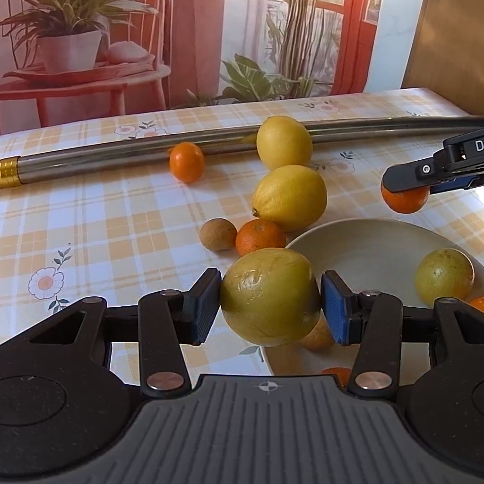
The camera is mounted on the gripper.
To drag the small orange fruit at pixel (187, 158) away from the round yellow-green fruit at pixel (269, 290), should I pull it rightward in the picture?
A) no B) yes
A
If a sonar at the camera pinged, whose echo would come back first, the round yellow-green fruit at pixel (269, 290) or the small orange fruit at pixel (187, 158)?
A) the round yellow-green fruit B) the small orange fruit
A
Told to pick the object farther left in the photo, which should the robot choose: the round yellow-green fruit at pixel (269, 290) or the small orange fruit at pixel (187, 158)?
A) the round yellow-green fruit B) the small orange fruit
B
